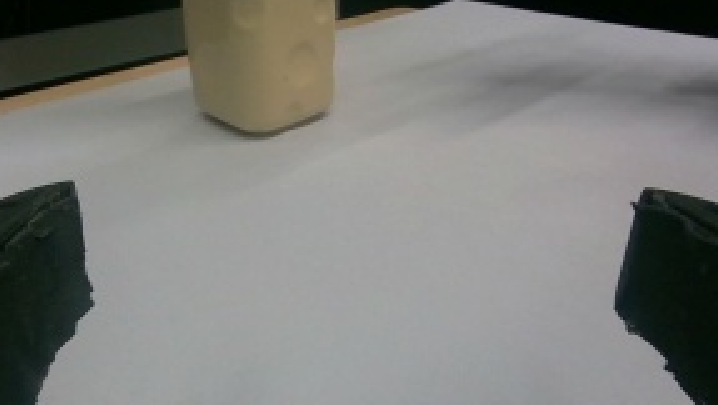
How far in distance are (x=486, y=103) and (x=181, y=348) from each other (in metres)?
0.312

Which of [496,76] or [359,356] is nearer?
[359,356]

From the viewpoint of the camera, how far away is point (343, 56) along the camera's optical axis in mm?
532

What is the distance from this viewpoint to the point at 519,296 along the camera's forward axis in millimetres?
237

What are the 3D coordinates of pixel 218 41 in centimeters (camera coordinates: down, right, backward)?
(-10.3, -9.0, -33.6)

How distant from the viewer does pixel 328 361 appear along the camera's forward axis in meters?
0.201

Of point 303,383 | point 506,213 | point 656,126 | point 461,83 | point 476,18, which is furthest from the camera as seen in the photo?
point 476,18

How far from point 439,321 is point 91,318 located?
0.140 m

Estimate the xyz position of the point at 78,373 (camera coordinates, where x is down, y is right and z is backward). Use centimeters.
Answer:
(6.2, -10.2, -18.9)

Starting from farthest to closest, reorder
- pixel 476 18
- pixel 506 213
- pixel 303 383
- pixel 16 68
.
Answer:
pixel 16 68 → pixel 476 18 → pixel 506 213 → pixel 303 383

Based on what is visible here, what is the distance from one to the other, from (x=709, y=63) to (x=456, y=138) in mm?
309

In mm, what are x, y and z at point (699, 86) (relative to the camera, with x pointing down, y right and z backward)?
(-96, 277, -472)

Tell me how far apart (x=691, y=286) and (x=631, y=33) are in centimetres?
62.5

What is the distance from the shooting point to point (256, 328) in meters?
0.213

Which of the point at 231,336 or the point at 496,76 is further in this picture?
the point at 496,76

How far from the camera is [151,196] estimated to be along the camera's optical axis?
296 mm

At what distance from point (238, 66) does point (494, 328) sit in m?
0.220

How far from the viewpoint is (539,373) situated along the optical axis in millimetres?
202

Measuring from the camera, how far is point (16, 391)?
0.069 meters

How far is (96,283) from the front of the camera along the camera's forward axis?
0.757 ft

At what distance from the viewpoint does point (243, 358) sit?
199 millimetres

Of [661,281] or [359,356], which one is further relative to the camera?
[359,356]
